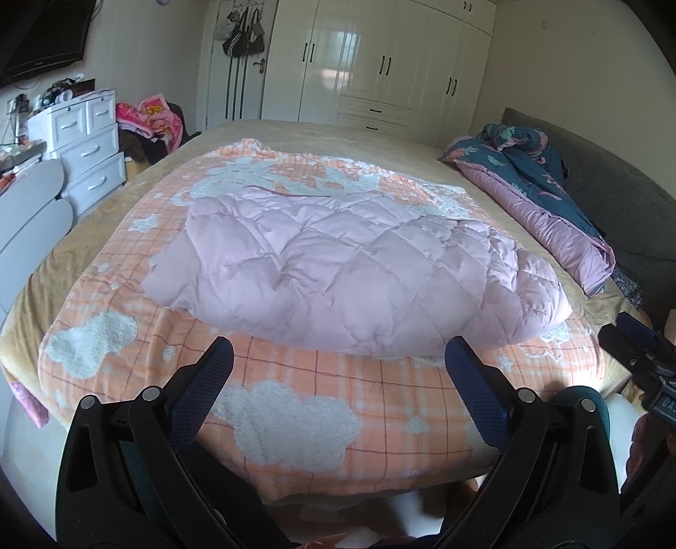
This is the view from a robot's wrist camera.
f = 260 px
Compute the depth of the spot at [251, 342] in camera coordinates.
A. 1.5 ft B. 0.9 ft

B.

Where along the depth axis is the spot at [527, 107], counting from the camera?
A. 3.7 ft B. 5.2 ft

B.

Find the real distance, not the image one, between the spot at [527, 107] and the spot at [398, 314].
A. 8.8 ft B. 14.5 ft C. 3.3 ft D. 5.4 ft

A.

